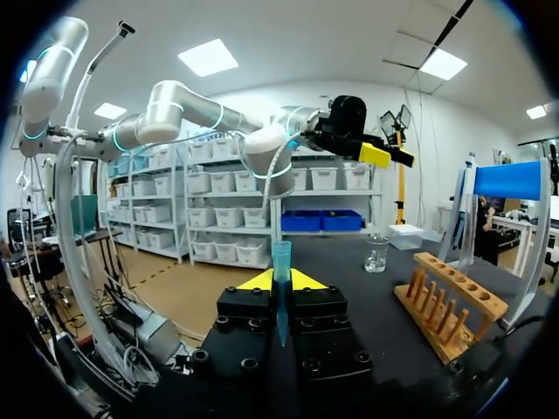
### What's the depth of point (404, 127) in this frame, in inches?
The depth is 59.8 inches.

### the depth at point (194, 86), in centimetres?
Point (194, 86) sits about 223.7 centimetres away.

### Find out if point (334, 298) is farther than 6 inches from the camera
no

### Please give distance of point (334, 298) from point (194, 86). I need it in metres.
My estimate is 3.211 metres.

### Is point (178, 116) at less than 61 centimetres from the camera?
yes

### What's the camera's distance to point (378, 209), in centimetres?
219.0 centimetres from the camera.

